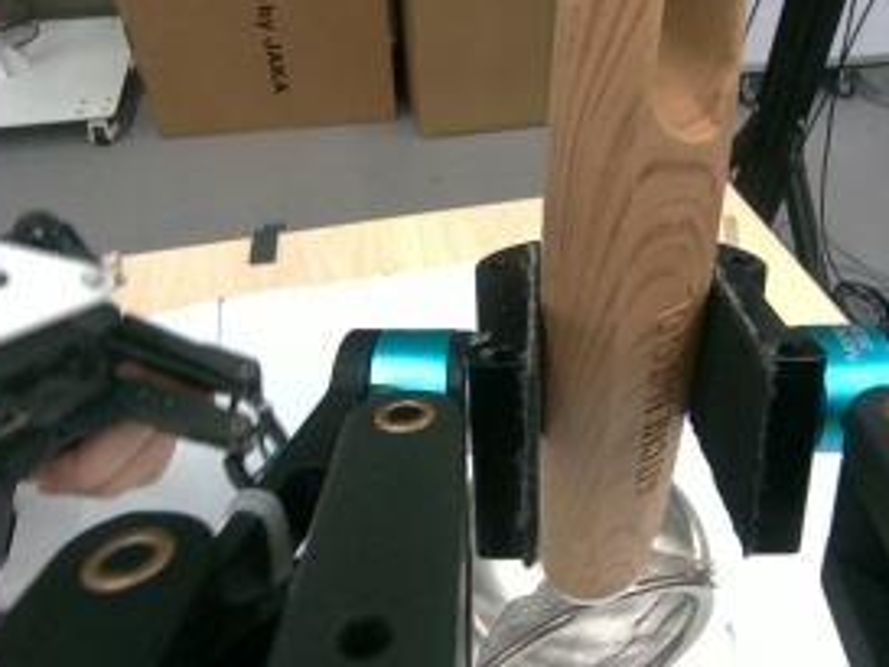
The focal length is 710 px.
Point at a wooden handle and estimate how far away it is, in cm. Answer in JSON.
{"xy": [604, 235], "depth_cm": 8.5}
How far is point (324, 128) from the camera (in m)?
1.96
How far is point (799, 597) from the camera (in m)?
0.38
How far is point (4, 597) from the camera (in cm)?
35.8
